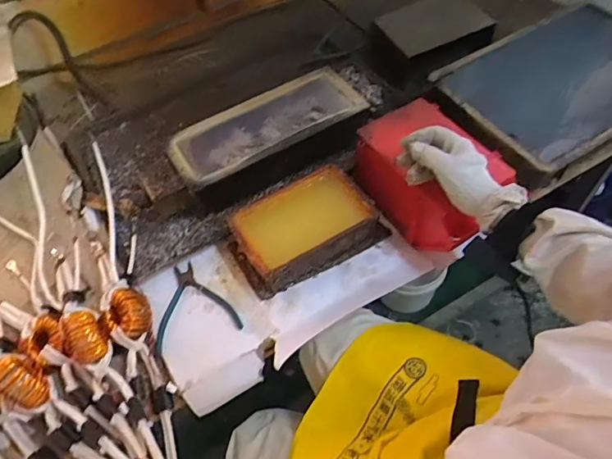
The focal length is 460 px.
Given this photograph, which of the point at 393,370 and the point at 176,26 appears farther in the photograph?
the point at 176,26

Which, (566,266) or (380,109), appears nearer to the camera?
(566,266)

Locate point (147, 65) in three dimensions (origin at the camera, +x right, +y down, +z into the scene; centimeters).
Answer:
(-37.6, -39.0, 108.4)

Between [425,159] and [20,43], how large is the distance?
3.119ft

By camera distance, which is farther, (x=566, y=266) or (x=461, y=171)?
(x=461, y=171)

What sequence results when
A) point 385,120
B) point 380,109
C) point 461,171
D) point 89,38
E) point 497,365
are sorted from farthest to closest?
point 89,38, point 380,109, point 385,120, point 497,365, point 461,171

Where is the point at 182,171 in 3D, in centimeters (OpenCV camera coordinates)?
(-20.0, -9.4, 74.3)

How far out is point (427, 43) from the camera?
939 millimetres

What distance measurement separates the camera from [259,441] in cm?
70.3

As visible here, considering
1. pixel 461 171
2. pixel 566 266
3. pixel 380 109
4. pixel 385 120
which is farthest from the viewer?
pixel 380 109

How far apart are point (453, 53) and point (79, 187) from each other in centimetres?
79.3

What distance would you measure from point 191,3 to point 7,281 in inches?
30.46

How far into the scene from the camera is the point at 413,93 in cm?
85.8

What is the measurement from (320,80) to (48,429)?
70.2 cm

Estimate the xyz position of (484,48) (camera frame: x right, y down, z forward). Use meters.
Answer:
(0.362, -0.367, 0.929)

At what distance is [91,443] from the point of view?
1.950 ft

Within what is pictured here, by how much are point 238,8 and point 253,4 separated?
4.3 centimetres

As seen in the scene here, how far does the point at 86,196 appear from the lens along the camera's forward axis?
0.804 metres

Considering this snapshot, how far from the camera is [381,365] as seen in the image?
0.633m

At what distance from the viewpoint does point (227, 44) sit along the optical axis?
1.081 m

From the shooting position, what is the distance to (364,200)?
0.719m

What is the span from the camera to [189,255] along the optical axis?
742 mm

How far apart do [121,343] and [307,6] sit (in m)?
0.956
